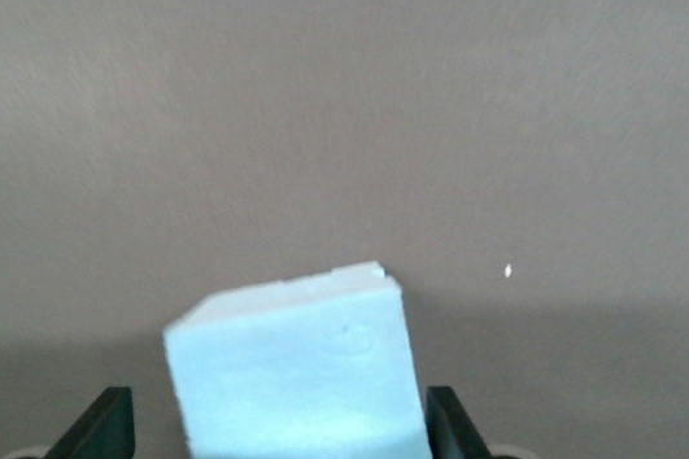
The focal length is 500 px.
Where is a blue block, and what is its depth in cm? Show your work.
Position in the image: (295, 384)
Endpoints: (186, 428), (415, 385)
Apparent span = √((415 − 186)² + (428 − 385)²) = 233 px
Real span ≈ 6.0 cm
Depth = focal length × real span ÷ apparent span = 500 × 6.0 ÷ 233 = 12.9 cm
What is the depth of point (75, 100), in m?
0.185
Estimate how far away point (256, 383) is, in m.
0.128
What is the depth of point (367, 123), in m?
0.184
